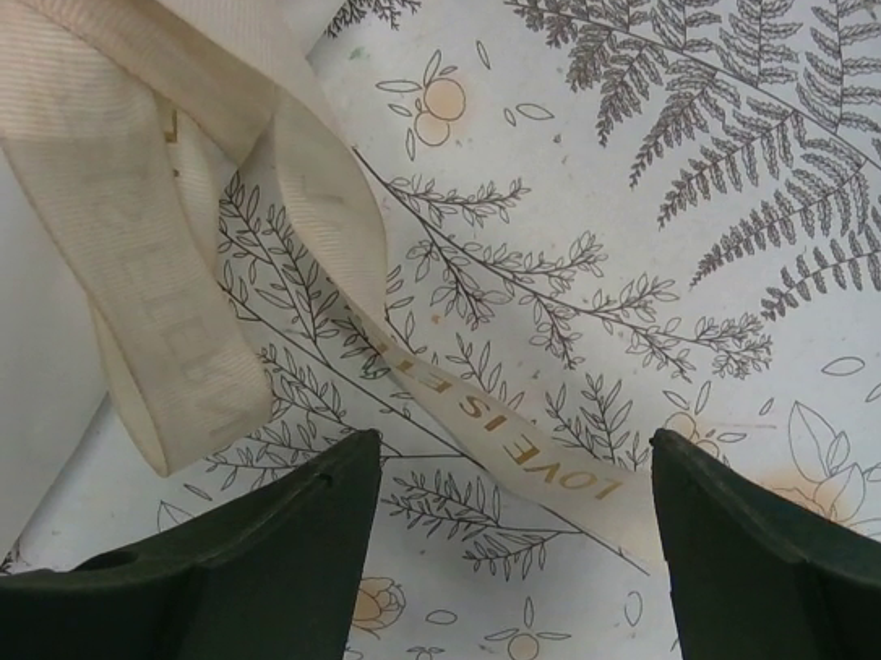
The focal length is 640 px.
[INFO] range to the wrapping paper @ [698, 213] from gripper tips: 0.077 m.
